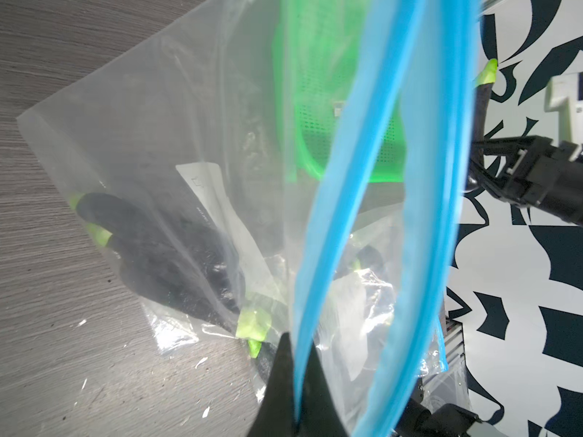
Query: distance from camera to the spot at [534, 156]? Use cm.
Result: 25.4
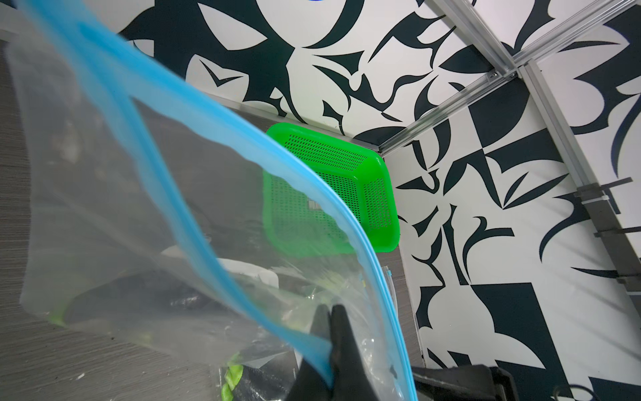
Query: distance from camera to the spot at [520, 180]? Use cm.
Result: 53.8
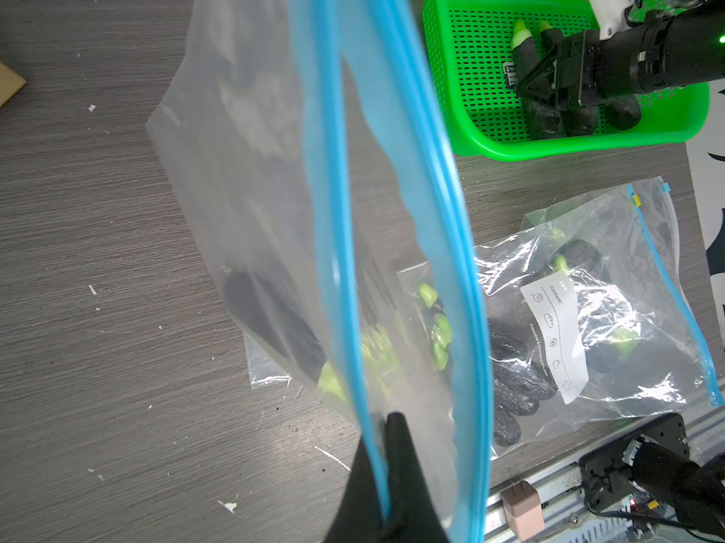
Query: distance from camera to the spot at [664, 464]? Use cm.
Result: 38.3
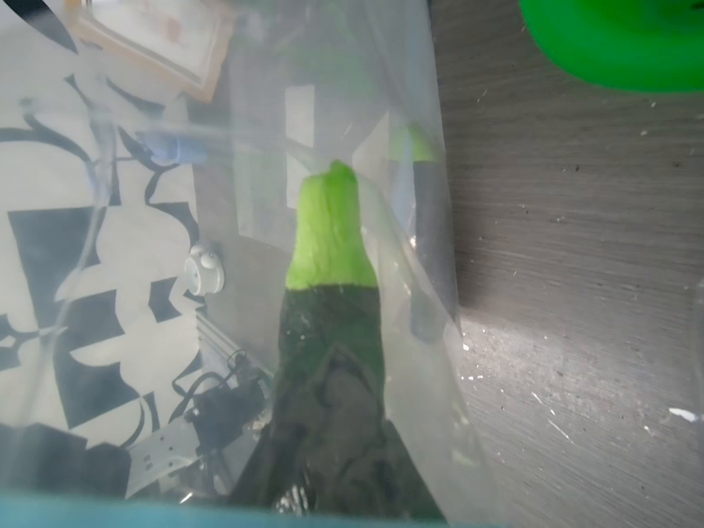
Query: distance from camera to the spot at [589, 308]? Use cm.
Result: 21.9
